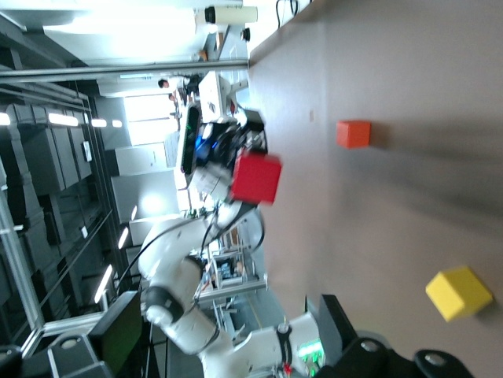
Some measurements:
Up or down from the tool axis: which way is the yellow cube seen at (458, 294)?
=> Move down.
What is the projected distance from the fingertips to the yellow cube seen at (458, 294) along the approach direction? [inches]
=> Around 9 inches forward.
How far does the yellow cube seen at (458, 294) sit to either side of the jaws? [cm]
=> Best guess: 28 centimetres to the right.
